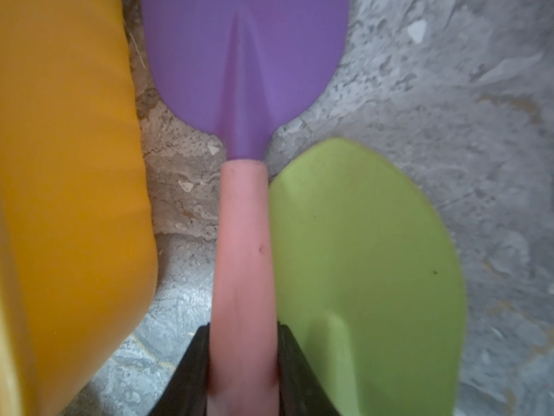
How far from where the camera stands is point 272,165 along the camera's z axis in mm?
93

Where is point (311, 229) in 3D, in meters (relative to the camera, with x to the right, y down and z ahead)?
(0.012, 0.008, 0.090)

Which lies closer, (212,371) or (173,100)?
(212,371)

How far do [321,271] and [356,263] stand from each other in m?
0.013

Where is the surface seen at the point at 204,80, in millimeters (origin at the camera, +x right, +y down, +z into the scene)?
(-28, -45, 84)

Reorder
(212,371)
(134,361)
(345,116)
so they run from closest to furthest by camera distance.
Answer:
(212,371), (345,116), (134,361)

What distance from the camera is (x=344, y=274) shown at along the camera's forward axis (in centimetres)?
9.0

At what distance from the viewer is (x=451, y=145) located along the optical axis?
85 mm

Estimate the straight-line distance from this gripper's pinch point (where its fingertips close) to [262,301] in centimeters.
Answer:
3.4

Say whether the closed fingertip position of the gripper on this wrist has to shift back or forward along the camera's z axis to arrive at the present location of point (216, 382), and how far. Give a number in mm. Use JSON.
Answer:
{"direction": "back", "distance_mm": 30}

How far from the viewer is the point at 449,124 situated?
84mm

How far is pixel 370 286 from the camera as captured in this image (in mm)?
89

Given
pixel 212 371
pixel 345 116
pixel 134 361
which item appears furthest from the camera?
pixel 134 361

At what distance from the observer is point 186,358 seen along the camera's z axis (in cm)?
6.3

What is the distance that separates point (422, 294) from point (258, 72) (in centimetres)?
9.0

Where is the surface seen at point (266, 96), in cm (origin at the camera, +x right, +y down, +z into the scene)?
(-0.4, -3.8, 8.4)

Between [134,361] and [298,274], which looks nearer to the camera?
[298,274]

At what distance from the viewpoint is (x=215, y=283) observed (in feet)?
0.240

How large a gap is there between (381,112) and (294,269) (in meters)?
0.061

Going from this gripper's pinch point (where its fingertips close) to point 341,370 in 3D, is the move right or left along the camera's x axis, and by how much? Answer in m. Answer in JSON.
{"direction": "right", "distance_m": 0.037}

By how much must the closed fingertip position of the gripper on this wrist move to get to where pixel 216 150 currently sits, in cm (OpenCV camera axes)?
(-1.3, -7.2, 0.0)

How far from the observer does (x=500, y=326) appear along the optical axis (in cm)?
9.1

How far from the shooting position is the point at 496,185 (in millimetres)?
85

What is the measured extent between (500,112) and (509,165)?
0.61 inches

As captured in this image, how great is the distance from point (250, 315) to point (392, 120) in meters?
0.076

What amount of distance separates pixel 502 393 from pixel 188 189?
13.5 cm

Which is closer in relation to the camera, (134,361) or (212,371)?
(212,371)
